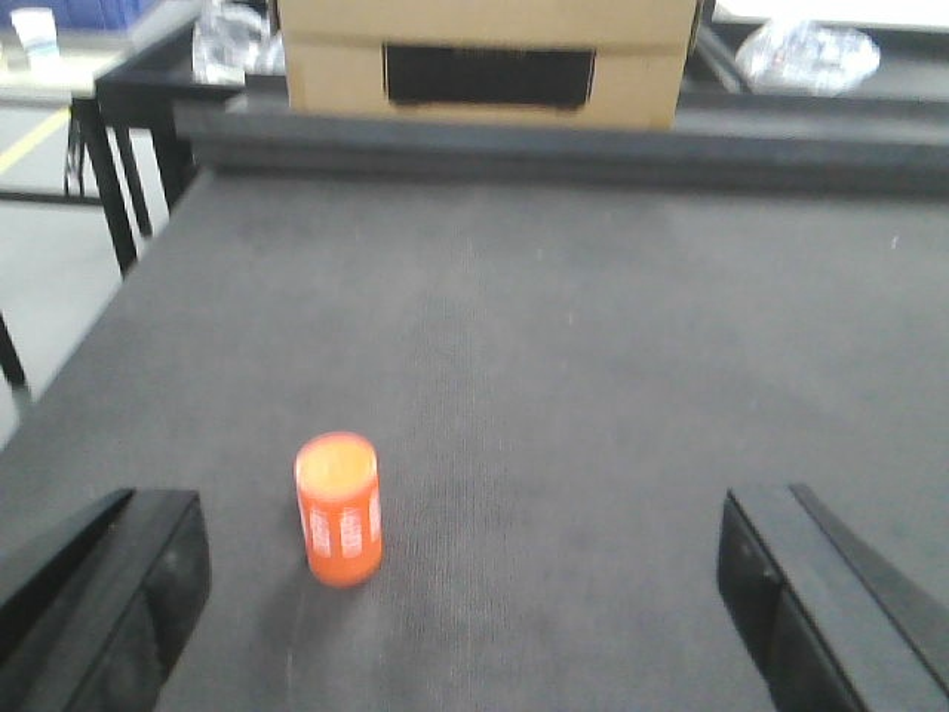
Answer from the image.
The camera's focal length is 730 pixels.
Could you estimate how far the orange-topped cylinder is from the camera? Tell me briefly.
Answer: Roughly 41.0 cm.
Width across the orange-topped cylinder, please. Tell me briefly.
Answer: Around 4.3 cm, I'd say.
